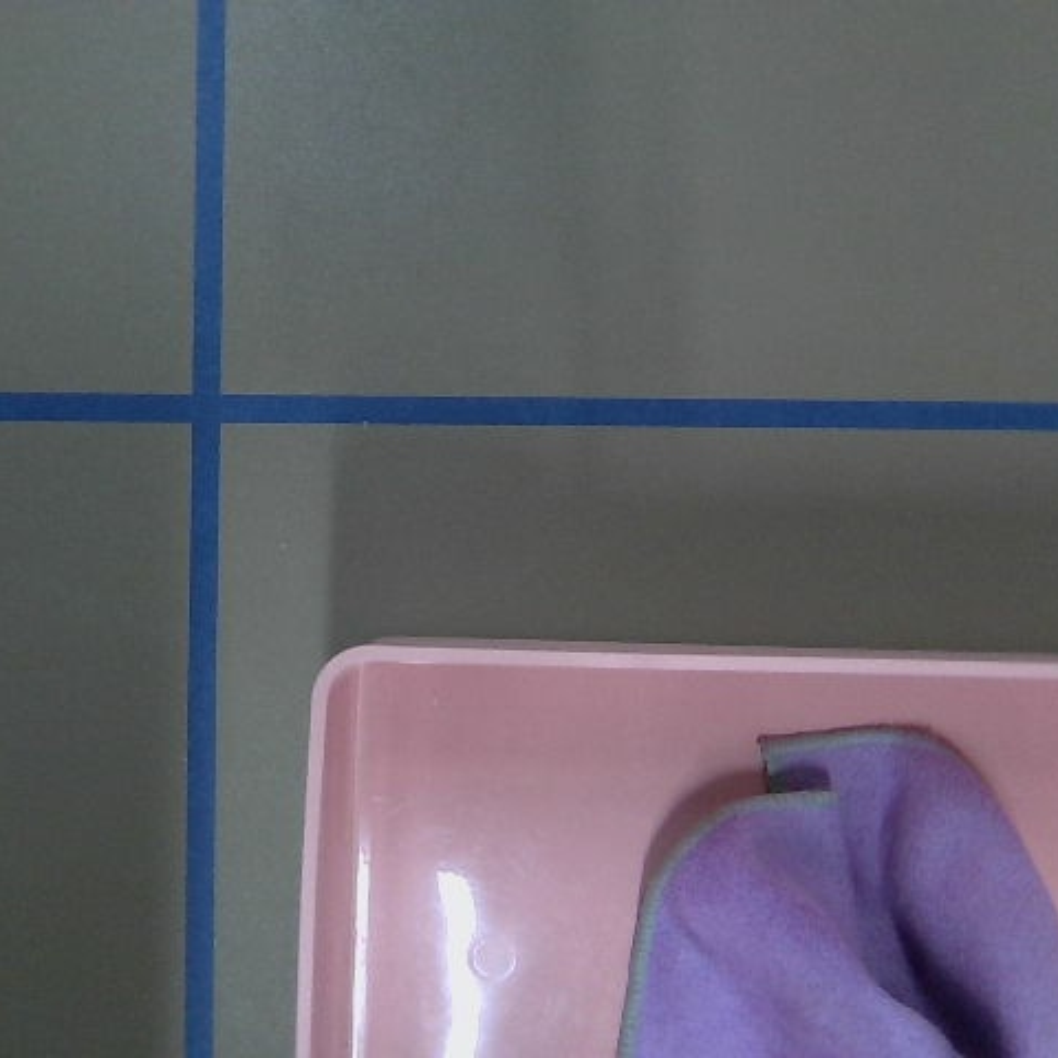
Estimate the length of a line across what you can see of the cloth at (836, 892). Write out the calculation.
True size ≈ 12.2 cm
Opposite edges: (649, 892), (1045, 892)
Size in pixels = 1045 - 649 = 396 px
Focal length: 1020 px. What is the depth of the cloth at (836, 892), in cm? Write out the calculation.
Depth = focal length * true size / size in pixels = 1020 * 12.2 / 396 = 31.4 cm
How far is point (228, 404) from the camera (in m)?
0.359
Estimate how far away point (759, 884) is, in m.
0.319
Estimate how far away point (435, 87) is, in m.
0.358
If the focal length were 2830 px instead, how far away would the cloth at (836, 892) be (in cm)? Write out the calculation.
Depth = focal length * true size / size in pixels = 2830 * 12.2 / 396 = 87.2 cm
